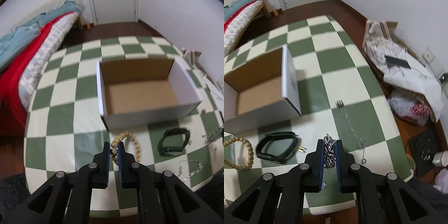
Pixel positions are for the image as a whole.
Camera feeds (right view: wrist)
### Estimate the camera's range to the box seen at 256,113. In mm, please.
Roughly 152 mm

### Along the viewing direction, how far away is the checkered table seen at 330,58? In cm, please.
Roughly 26.0 cm

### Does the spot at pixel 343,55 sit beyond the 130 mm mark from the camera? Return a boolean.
True

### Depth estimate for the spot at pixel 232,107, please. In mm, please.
Roughly 210 mm

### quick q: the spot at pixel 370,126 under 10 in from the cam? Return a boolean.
True

